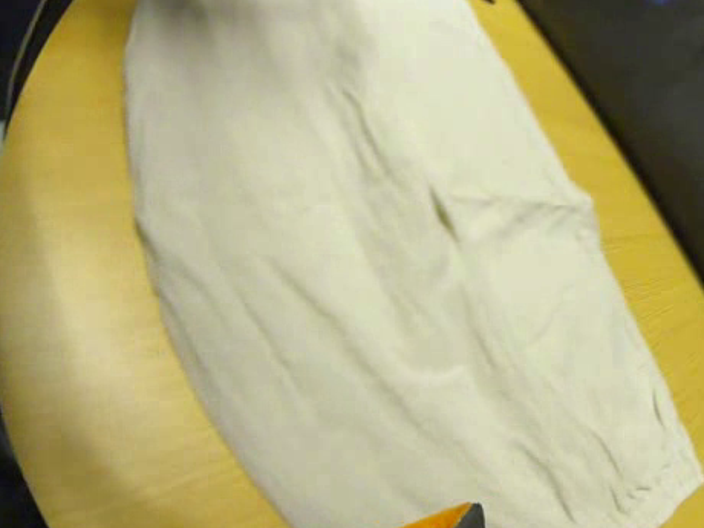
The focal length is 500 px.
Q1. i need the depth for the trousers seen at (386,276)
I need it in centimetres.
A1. around 30.4 centimetres

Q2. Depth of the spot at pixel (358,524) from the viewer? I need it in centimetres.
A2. around 20.6 centimetres

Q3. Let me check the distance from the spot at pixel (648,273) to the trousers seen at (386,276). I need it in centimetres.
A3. around 40.3 centimetres

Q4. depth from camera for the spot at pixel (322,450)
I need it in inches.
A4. around 8.9 inches

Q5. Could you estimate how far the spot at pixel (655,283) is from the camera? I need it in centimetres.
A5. around 51.7 centimetres

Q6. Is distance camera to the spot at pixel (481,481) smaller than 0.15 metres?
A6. no

